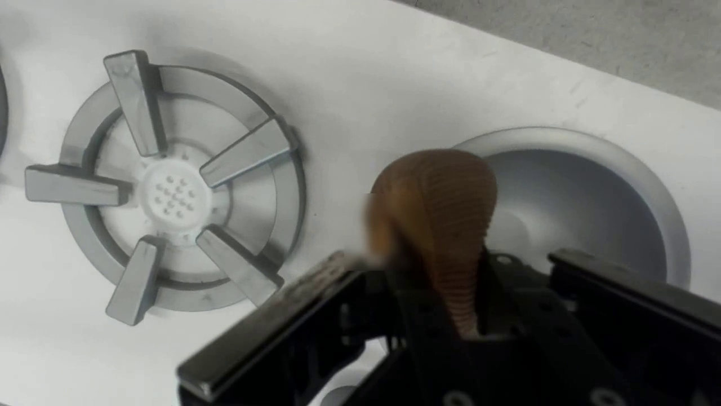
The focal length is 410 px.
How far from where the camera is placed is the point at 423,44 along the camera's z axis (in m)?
0.200

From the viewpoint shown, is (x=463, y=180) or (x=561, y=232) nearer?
(x=463, y=180)

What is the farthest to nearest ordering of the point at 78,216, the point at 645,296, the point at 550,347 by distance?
the point at 78,216
the point at 645,296
the point at 550,347

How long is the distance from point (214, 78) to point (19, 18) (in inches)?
4.36

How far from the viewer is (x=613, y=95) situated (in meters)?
0.197

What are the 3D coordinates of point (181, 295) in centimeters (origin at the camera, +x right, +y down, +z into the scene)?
(-10.1, 5.1, 23.3)

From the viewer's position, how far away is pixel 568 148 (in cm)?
19.9

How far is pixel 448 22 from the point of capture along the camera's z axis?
0.646 feet

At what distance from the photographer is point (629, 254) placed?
20.9cm

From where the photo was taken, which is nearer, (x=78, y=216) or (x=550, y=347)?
(x=550, y=347)

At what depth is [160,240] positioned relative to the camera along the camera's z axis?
225 millimetres

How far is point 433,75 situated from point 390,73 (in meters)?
0.021

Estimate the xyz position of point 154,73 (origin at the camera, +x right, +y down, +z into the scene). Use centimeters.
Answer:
(-9.9, -6.3, 19.8)

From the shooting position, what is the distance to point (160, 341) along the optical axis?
0.247m

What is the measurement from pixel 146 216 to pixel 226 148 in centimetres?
6.7

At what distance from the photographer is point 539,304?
0.101 meters

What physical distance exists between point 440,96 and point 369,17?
51 mm

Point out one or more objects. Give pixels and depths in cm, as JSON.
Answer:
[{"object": "sink", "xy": [597, 209], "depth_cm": 20.7}, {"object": "countertop", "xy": [360, 74], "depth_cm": 20.5}]
